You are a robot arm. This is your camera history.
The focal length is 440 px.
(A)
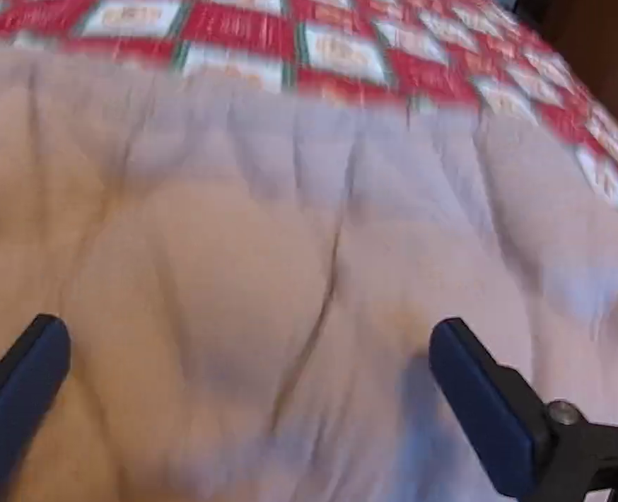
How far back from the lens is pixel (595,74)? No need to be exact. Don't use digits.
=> One thousand eight hundred thirty-nine millimetres.
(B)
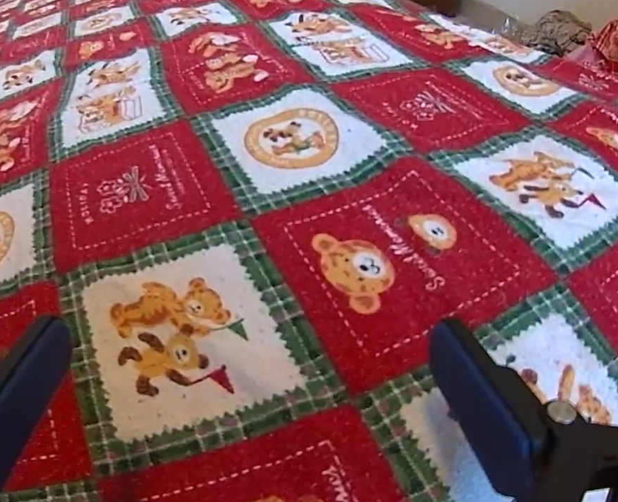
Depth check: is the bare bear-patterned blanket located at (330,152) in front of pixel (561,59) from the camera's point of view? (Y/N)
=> Y.
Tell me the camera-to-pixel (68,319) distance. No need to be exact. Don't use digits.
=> One hundred sixty-three millimetres.
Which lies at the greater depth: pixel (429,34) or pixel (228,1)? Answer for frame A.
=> Pixel (429,34).
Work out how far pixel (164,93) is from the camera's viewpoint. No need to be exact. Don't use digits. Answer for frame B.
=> Two hundred eighty millimetres.
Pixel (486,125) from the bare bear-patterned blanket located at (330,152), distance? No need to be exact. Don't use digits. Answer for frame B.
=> Ninety-nine millimetres.
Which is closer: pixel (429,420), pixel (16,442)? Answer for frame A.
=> Pixel (16,442).
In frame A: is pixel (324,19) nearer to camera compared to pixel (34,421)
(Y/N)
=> N.
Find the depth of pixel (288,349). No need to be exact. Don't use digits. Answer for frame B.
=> One hundred fifty-six millimetres.
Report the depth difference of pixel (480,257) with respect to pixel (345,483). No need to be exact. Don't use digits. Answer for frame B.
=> Forty-seven millimetres.
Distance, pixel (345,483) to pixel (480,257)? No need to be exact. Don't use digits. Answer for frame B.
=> One hundred one millimetres.
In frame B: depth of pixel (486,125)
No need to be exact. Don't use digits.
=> Two hundred thirty-seven millimetres.
